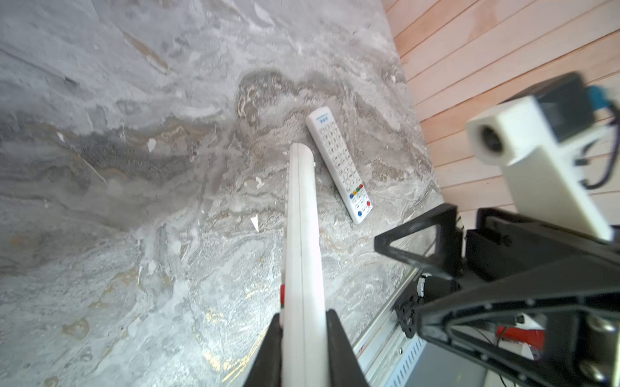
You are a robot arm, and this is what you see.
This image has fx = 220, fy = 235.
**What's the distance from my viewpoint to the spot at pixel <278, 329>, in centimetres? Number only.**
8.1

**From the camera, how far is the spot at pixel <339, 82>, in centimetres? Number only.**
41.2

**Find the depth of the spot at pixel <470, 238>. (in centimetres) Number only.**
18.7

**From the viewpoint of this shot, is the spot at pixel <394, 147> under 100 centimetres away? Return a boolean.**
True

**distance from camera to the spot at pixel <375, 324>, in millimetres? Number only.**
370

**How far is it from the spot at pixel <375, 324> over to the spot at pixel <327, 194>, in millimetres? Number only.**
224

